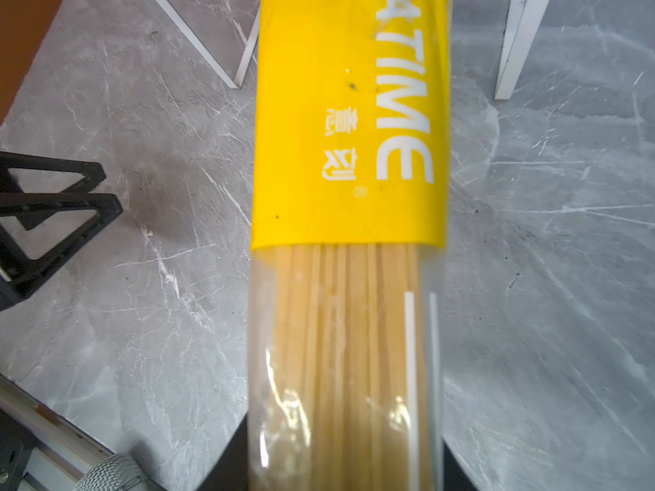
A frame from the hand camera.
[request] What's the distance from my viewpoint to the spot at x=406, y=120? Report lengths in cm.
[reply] 7.9 cm, roughly.
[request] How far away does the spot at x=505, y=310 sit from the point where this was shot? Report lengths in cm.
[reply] About 19.7 cm.
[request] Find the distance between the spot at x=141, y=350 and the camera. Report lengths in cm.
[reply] 29.9 cm or so.
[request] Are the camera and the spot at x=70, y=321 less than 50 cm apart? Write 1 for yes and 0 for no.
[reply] 1
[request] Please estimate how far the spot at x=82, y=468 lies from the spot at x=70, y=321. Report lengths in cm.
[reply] That's roughly 14.4 cm.
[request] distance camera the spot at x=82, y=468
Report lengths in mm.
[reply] The spot at x=82, y=468 sits about 293 mm away.
